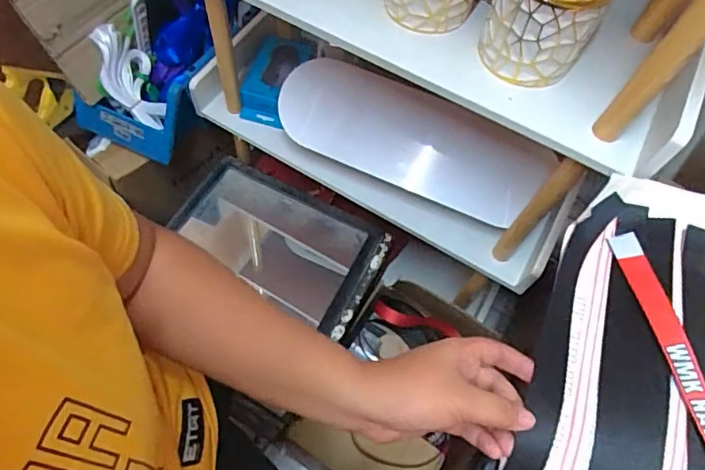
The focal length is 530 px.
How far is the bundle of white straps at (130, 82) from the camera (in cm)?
92.9
